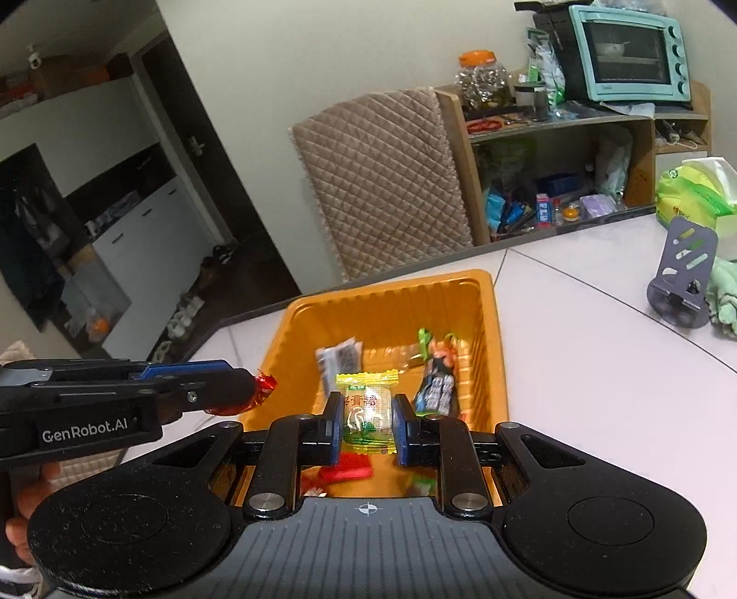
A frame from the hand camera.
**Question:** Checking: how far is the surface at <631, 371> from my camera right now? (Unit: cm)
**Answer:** 24.0 cm.

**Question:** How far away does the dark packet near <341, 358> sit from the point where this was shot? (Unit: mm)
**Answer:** 347 mm.

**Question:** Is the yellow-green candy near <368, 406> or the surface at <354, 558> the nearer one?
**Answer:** The surface at <354, 558>.

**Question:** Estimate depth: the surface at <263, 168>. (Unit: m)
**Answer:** 1.176 m.

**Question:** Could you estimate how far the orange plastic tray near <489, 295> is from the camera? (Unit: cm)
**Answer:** 28.6 cm.

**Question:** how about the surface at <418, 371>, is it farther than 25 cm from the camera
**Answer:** Yes.

